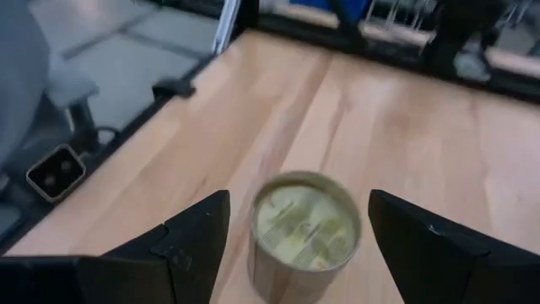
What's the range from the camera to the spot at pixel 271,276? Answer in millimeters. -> Approximately 186 mm.
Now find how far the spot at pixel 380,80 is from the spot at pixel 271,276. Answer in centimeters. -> ~39.0 cm
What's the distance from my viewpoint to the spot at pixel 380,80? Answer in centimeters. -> Estimated at 46.0 cm.
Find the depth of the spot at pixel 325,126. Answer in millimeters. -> Maybe 373 mm.
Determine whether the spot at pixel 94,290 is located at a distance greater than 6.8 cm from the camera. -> no
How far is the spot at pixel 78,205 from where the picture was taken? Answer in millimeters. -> It's 267 mm away.
